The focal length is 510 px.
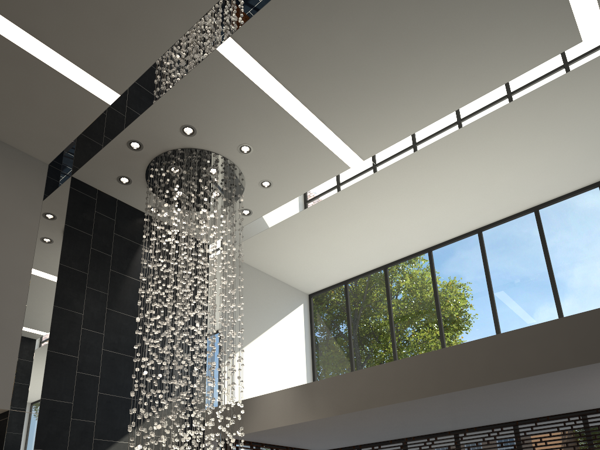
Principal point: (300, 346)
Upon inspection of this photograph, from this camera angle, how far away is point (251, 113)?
570 centimetres

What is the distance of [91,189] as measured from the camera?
6749mm

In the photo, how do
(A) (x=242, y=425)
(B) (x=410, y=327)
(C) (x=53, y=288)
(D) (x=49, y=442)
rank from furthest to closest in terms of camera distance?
(B) (x=410, y=327) → (A) (x=242, y=425) → (C) (x=53, y=288) → (D) (x=49, y=442)

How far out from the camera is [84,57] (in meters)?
4.95

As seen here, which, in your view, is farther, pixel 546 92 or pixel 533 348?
pixel 546 92

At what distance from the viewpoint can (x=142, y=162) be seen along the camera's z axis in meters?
6.38

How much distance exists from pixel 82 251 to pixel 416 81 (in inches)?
175

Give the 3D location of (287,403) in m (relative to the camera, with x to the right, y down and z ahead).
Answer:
(-0.16, 0.76, 6.75)

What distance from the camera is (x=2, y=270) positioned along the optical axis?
558cm

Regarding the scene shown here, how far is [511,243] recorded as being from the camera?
25.3ft

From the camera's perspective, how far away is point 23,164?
20.0ft

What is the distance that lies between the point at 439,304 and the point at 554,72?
12.1ft

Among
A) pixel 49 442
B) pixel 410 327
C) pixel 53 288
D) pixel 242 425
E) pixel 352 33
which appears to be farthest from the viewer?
pixel 410 327

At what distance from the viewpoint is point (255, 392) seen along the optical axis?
827cm

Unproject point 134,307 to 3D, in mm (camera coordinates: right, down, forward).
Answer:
(-2235, -527, 6823)

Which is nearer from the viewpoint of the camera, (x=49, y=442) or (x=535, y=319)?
(x=49, y=442)

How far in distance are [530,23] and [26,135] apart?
5503 millimetres

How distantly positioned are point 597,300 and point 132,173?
251 inches

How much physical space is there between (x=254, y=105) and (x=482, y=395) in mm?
4053

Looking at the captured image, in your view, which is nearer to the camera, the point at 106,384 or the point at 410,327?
the point at 106,384

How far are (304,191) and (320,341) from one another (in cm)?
337

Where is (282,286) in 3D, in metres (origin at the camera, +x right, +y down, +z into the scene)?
(-0.34, -1.14, 9.55)

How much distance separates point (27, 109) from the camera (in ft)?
18.1
